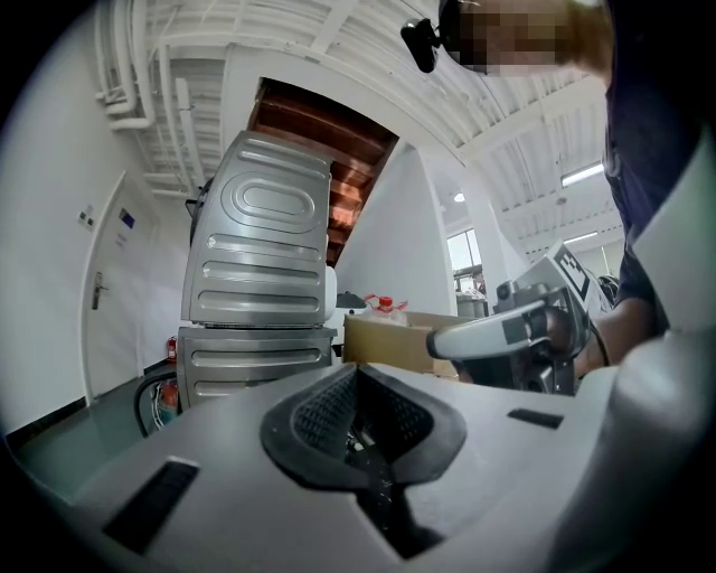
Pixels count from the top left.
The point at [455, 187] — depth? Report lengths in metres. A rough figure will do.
~1.81 metres
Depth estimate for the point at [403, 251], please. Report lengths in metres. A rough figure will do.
~1.35 metres
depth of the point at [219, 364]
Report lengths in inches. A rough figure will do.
~15 inches
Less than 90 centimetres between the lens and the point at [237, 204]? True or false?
True
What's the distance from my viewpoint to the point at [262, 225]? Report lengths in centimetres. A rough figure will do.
~52 centimetres
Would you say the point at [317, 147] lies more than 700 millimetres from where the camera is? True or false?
True
